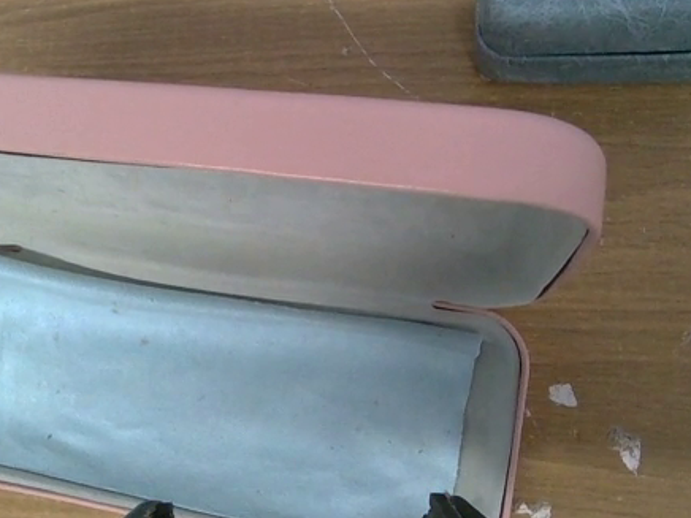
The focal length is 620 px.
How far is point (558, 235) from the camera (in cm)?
9.8
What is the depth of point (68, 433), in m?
0.180
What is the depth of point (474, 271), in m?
0.127
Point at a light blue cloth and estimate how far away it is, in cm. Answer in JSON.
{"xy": [308, 422], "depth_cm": 16.8}
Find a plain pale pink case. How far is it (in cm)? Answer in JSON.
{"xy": [488, 159], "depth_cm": 8.9}
